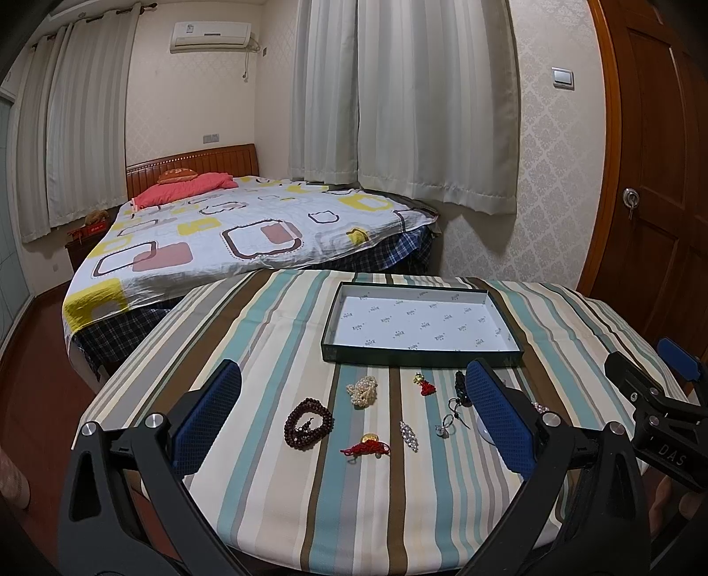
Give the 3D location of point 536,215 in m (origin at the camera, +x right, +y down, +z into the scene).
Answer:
(0.706, -0.271, 0.860)

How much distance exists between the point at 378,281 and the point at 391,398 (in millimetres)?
358

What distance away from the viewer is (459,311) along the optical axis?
0.538m

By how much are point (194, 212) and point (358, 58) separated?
1.188m

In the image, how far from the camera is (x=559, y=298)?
570mm

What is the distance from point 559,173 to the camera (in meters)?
0.730

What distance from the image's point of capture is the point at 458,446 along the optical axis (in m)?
0.271

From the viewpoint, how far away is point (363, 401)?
12.99 inches

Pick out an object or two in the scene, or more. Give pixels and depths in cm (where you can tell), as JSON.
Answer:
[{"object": "small red pendant", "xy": [425, 387], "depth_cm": 35.6}, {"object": "bed", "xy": [230, 234], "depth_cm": 83.7}, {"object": "shallow dark green tray", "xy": [421, 355], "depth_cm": 38.7}, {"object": "red knot charm", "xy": [367, 447], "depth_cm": 27.4}, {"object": "dark bead bracelet", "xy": [309, 423]}, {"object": "crystal brooch", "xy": [407, 435], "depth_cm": 29.3}]

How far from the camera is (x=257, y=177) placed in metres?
2.365

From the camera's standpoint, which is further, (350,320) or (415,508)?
(350,320)

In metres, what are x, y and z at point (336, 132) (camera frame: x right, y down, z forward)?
(-0.102, -0.853, 1.353)

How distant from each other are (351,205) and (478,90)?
29.17 inches

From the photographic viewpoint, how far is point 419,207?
1235 millimetres

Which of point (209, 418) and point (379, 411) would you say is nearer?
point (209, 418)

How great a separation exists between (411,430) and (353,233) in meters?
0.788

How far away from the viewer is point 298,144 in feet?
5.616

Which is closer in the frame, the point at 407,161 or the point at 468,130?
the point at 468,130
